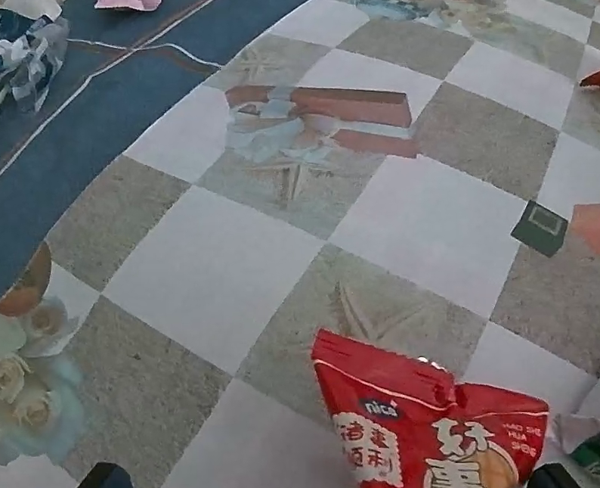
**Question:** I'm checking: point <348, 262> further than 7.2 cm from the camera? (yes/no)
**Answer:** Yes

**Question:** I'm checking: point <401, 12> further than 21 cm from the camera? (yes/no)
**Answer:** Yes

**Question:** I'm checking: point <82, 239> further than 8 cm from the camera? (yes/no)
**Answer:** Yes

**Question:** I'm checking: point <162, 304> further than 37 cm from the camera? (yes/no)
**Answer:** No

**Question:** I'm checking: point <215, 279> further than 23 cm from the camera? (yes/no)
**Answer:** No

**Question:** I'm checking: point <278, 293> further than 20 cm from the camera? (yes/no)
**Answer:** No

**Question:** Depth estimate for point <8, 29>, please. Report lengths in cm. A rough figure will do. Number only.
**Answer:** 27

